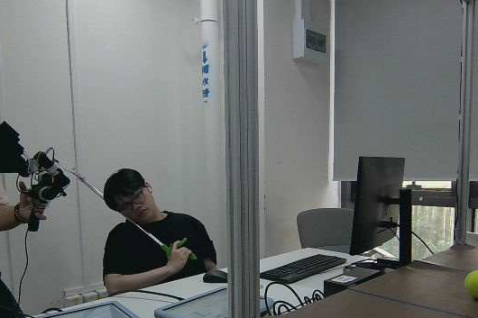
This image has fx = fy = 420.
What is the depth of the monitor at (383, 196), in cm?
149.7
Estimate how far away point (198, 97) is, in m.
3.178
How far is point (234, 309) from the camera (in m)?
0.791
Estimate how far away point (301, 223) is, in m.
2.606
